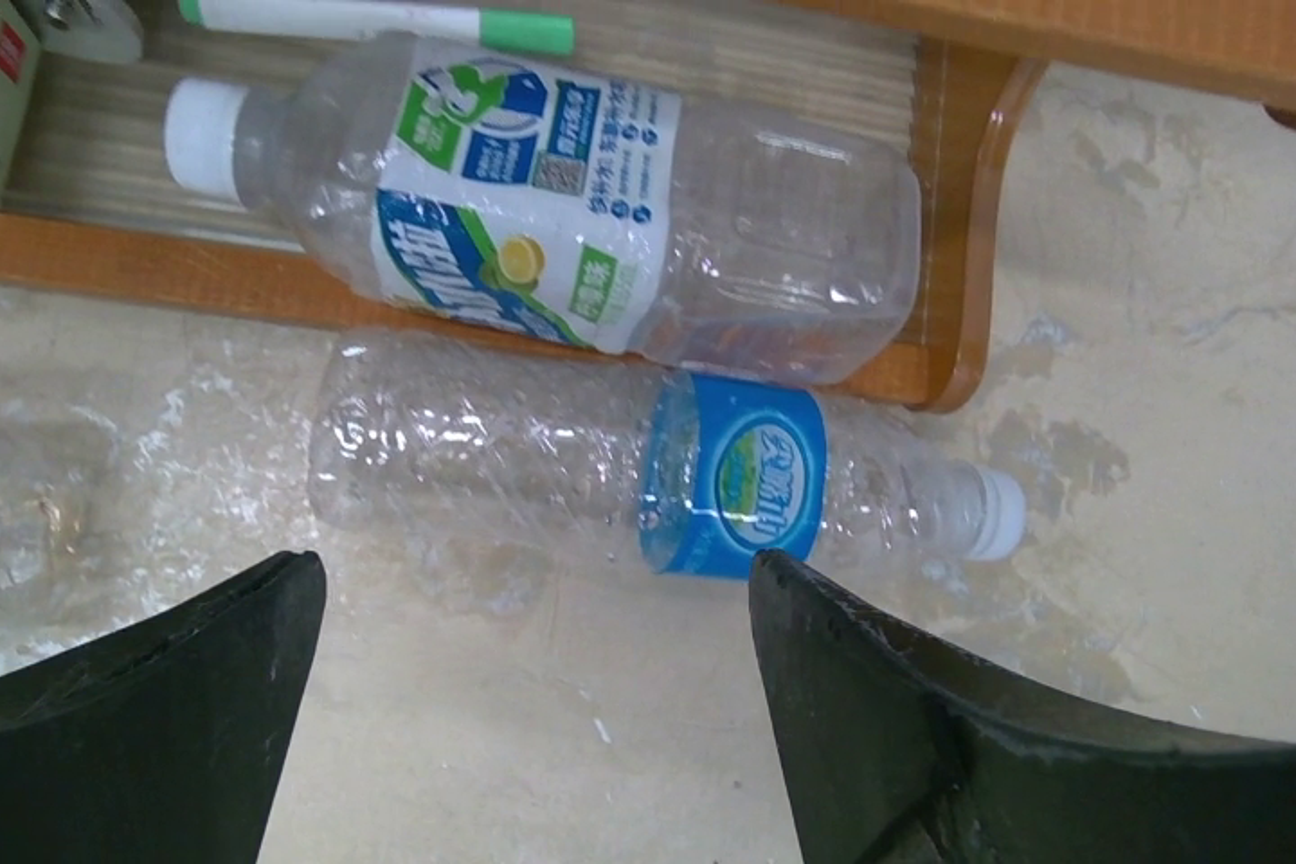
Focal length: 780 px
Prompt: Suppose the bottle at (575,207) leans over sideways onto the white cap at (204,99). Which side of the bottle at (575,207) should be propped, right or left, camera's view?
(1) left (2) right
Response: 1

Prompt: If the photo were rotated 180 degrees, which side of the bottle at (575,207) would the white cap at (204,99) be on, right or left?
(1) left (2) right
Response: 2

